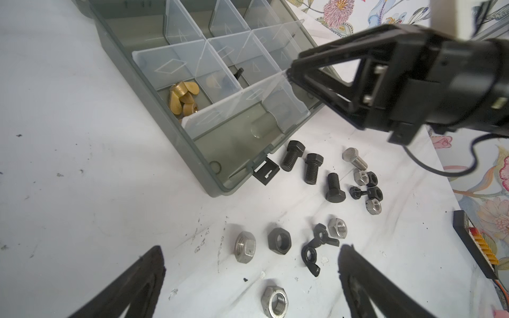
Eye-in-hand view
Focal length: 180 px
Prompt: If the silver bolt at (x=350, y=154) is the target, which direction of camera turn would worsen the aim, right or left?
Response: left

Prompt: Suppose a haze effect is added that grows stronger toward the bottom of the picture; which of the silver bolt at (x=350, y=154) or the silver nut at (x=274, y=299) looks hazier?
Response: the silver nut

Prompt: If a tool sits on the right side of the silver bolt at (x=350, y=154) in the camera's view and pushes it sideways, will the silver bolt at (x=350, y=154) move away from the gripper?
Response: no

